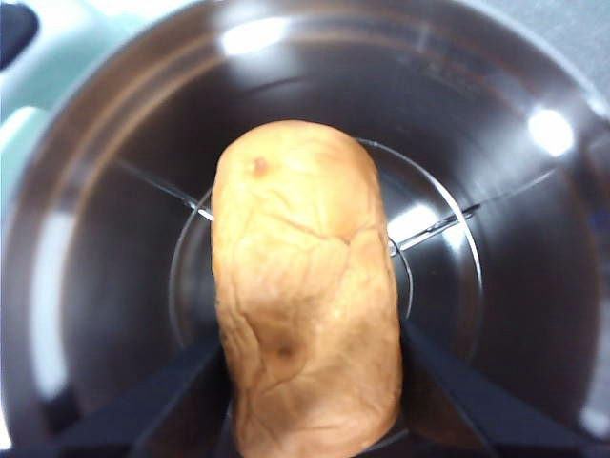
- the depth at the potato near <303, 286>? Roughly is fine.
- Approx. 9 centimeters.
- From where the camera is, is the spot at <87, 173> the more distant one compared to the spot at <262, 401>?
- Yes.
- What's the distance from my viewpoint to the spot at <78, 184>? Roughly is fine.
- Approx. 11 centimeters.
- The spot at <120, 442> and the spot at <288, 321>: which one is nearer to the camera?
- The spot at <120, 442>.
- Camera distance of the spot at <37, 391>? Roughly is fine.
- Approx. 10 centimeters.
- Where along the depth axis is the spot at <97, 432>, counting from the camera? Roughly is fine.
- Approx. 7 centimeters.
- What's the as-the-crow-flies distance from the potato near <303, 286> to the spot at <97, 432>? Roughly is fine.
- Approx. 5 centimeters.
